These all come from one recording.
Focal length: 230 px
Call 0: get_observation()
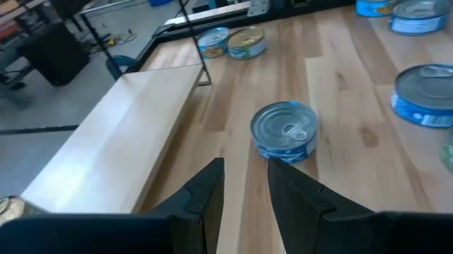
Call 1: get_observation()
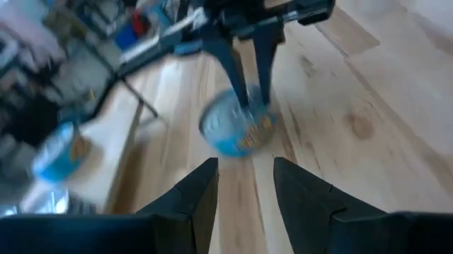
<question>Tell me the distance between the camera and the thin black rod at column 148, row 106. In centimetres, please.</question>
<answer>39.1</answer>
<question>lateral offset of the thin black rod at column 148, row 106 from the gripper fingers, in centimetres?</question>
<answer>14.6 to the left</answer>
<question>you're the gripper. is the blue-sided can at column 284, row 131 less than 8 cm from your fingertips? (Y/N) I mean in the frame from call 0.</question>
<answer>N.</answer>
